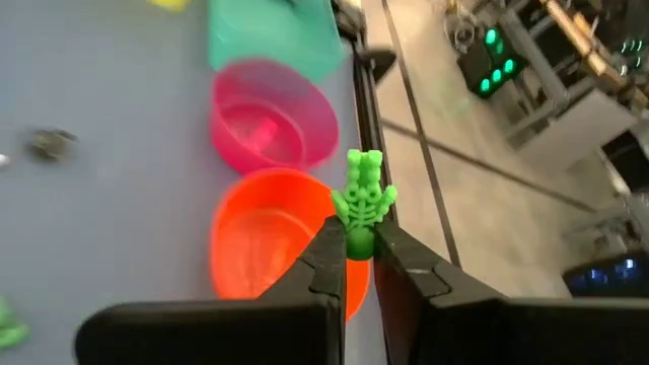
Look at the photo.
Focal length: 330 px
### Under 700 centimeters from the camera, the spot at pixel (467, 50)?
Yes.

### Figure out the depth difference between the spot at pixel (594, 160) and the closer orange bowl at (270, 248)
Reply in plain English.
About 364.5 centimeters.

### Is the spot at pixel (600, 124) in excess of 100 centimeters from the lens?
Yes.

### Work out whether the spot at pixel (259, 268) or the spot at pixel (444, 189) is the more distant one. Reply in plain English.
The spot at pixel (444, 189) lies farther out.

### How much distance separates the camera from the spot at pixel (204, 208)? Reply in plain English.
25.0 centimeters.

### From where this photo was taken, how far away is the spot at pixel (318, 202)? Reply in plain English.
Estimated at 27.1 centimeters.

### In three-dimensional space, how far apart are the spot at pixel (259, 268) and the orange bowl at (270, 248)? Reply in plain English.
1.8 centimeters

